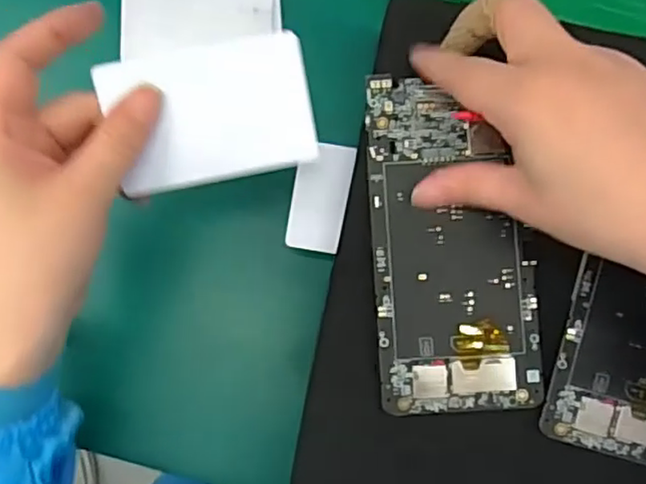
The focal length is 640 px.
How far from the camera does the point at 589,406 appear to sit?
11.31 inches

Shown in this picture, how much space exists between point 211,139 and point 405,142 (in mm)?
90

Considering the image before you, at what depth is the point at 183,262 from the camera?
1.564 feet

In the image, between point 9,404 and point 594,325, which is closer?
point 9,404

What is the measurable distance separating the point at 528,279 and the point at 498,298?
0.055ft

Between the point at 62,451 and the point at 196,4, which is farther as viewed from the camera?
the point at 196,4

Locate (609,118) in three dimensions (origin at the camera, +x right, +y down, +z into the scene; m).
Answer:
(0.102, -0.044, 0.227)

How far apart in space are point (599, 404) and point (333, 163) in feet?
0.545

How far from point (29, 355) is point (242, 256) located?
0.267 m

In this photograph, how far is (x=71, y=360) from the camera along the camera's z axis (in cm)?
36.9

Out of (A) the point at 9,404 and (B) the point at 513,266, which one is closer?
(A) the point at 9,404

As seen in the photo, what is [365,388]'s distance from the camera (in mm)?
294

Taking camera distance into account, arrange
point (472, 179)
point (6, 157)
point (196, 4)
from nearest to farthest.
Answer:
point (6, 157)
point (472, 179)
point (196, 4)

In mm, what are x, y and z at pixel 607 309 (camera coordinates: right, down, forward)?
(130, 31, 292)

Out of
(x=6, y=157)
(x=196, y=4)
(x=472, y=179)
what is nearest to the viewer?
(x=6, y=157)

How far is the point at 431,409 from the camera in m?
0.290

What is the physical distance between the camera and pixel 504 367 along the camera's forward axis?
0.288 m

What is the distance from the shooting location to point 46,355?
0.840ft

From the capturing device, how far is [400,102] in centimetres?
30.0

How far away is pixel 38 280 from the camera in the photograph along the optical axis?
239mm

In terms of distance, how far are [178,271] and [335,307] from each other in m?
0.201

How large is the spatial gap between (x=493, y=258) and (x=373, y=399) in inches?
3.37

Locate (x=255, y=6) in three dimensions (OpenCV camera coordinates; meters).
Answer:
(-0.040, -0.139, 0.375)
